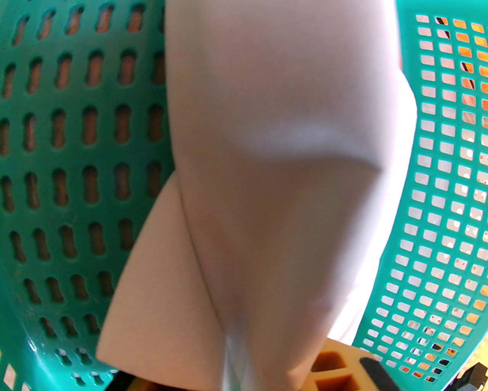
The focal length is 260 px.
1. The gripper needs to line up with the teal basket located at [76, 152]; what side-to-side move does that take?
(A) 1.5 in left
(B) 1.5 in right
(A) 1.5 in left
